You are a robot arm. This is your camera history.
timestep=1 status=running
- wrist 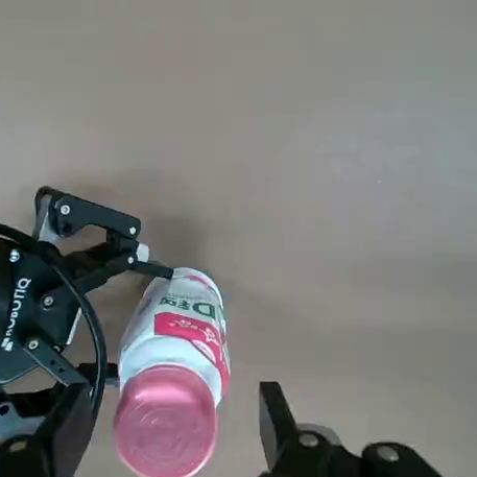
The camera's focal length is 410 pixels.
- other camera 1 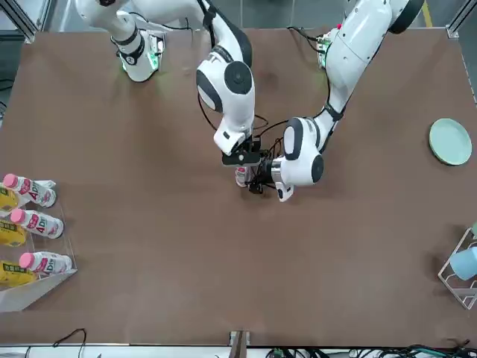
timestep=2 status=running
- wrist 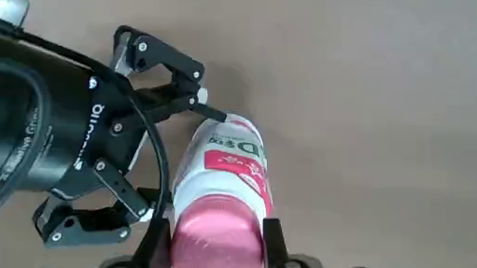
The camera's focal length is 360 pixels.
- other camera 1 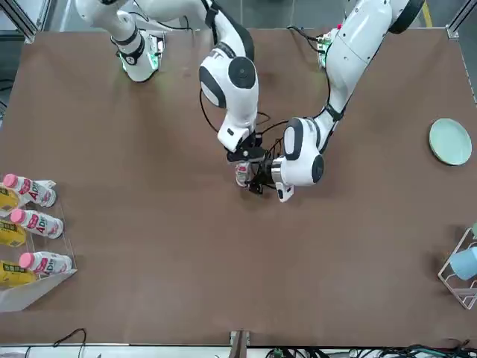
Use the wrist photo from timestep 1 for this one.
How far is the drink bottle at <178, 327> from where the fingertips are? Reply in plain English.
The gap is 0.039 m.
